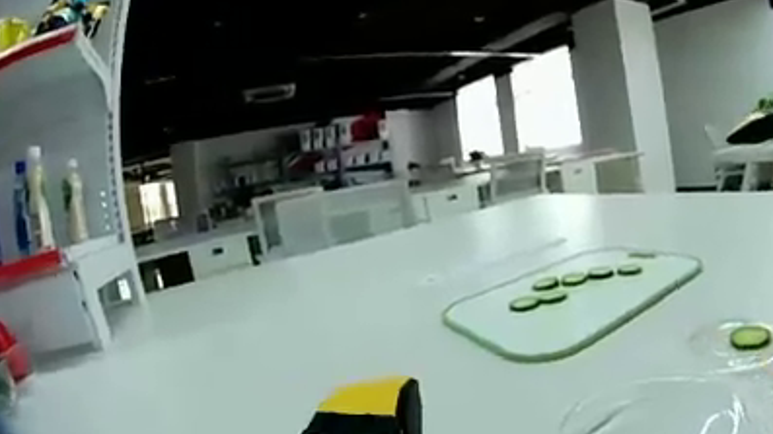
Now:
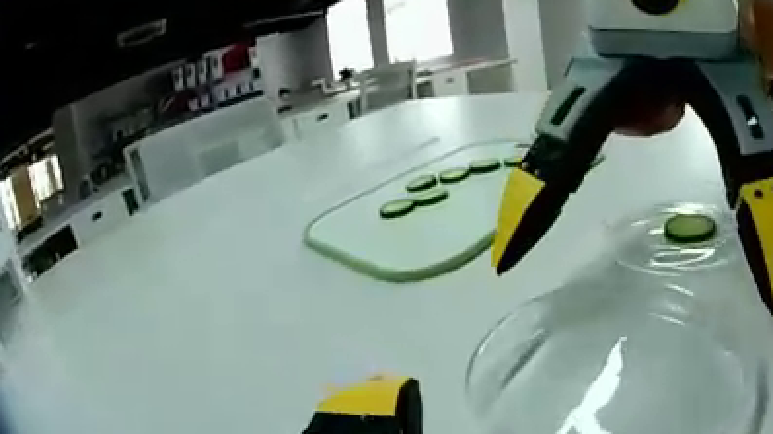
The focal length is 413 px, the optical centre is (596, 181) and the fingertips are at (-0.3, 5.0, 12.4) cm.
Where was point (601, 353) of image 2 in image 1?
[665, 427]
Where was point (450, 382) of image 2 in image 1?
out of view
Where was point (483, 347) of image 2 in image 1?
[578, 413]
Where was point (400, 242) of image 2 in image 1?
[525, 331]
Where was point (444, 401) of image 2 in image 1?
out of view
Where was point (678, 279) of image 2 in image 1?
[735, 378]
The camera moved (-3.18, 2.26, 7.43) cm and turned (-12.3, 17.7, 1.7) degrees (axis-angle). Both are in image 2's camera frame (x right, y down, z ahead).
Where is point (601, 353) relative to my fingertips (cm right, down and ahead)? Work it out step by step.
In image 1: (665, 427)
Lens distortion: too large to triangulate
Depth: about 16.9 cm
Right of the camera: about 0.2 cm
Down from the camera: about 7.5 cm
From the fingertips = (right, down, depth) - fingertips = (0.2, 7.5, 16.9) - (-0.3, 5.0, 12.4) = (0.5, 2.5, 4.5) cm
Between the fingers? no
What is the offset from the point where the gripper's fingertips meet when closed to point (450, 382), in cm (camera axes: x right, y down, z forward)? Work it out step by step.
In image 1: out of view, so can't triangulate
Depth: about 15.5 cm
Right of the camera: about -6.3 cm
Down from the camera: about 8.7 cm
From the fingertips = (right, down, depth) - fingertips = (-6.3, 8.7, 15.5) - (-0.3, 5.0, 12.4) = (-6.0, 3.7, 3.1) cm
Between the fingers? no
